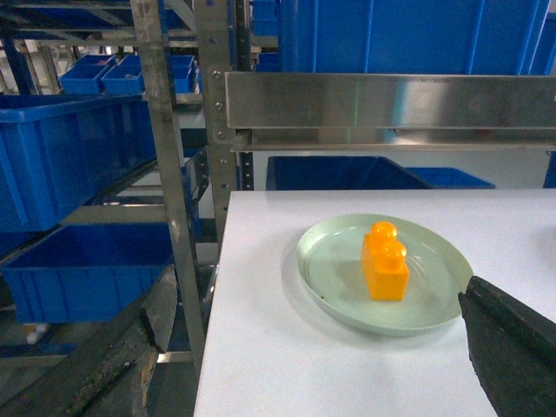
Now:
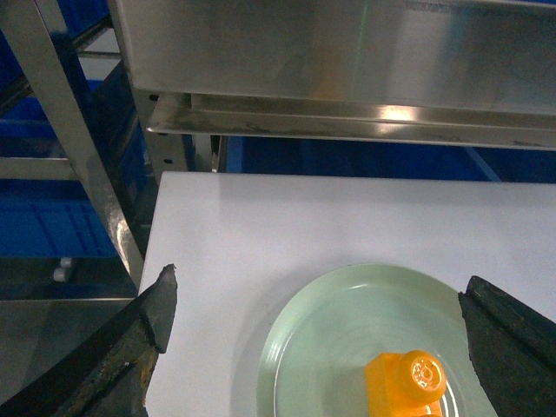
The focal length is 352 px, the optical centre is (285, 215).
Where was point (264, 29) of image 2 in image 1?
[289, 94]
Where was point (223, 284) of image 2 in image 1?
[272, 232]
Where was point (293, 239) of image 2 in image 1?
[313, 214]
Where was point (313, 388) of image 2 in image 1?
[329, 268]
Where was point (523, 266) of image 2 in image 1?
[465, 223]
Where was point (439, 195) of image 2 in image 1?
[407, 195]
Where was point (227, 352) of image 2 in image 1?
[277, 256]
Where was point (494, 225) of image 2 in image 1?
[445, 207]
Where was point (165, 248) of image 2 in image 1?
[237, 219]
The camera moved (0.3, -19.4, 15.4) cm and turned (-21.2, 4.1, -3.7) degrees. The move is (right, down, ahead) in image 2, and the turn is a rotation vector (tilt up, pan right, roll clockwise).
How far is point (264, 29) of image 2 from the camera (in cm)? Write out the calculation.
Same point in image 1: (289, 94)
Lens distortion: small
Without the rotation = (289, 94) rotated by (21.2, -4.1, 3.7) degrees = (276, -83)
Parallax in y = -83 - 29 = -112 px
Pixels from centre = -83 - 215 = -298 px
Depth = (focal length · move down - pixels from centre · move ahead) / parallax = (352 · (-19.4) - (-298) · 15.4) / (-112) = (-6828.8 - (-4589.2)) / (-112) = -2239.6 / (-112) = 20.0 cm
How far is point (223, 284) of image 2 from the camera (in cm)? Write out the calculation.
Same point in image 1: (272, 232)
Lens distortion: small
Without the rotation = (272, 232) rotated by (21.2, -4.1, 3.7) degrees = (248, 96)
Parallax in y = 96 - 284 = -188 px
Pixels from centre = 96 - 215 = -119 px
Depth = (focal length · move down - pixels from centre · move ahead) / parallax = (352 · (-19.4) - (-119) · 15.4) / (-188) = (-6828.8 - (-1832.6)) / (-188) = -4996.2 / (-188) = 26.6 cm
